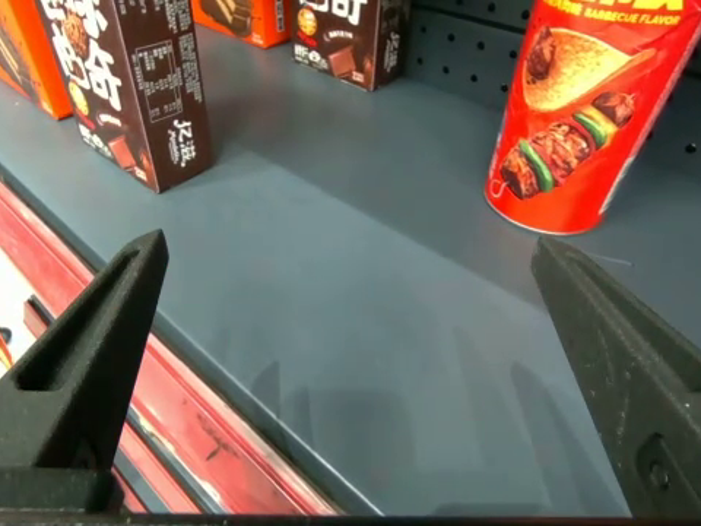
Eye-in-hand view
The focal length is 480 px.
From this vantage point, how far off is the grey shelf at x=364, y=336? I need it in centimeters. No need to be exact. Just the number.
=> 24
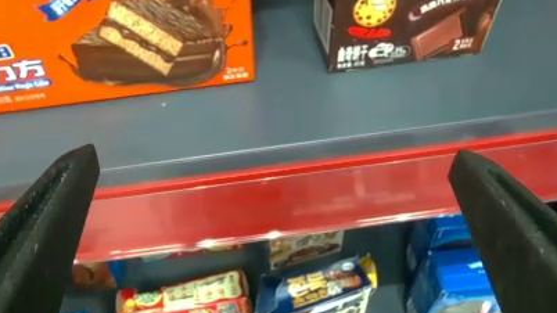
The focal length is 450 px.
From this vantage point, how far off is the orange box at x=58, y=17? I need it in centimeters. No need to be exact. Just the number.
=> 21
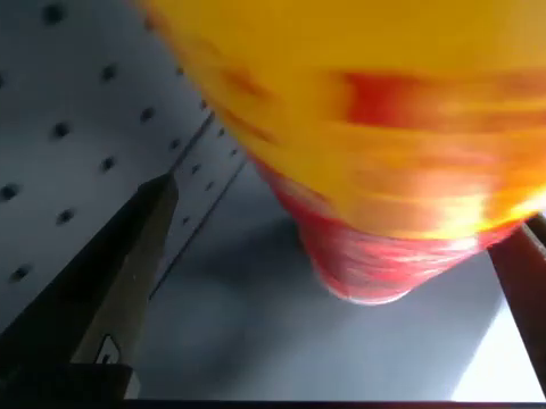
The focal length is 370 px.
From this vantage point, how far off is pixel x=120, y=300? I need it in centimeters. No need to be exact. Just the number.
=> 9
